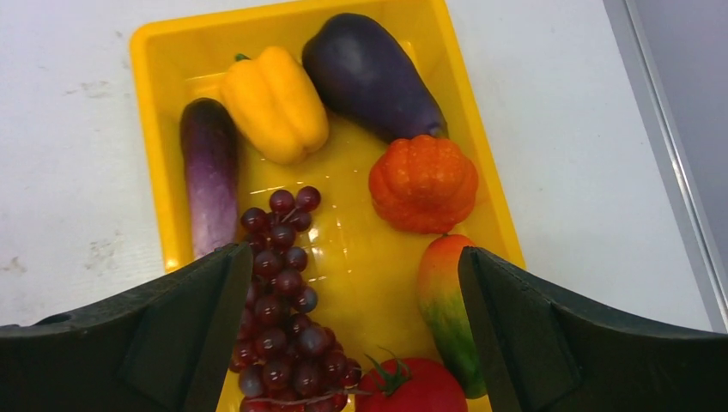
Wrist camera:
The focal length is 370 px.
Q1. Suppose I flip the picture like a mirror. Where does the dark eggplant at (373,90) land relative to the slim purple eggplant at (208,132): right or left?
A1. Left.

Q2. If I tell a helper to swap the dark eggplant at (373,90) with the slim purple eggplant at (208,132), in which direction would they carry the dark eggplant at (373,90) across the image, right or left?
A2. Left.

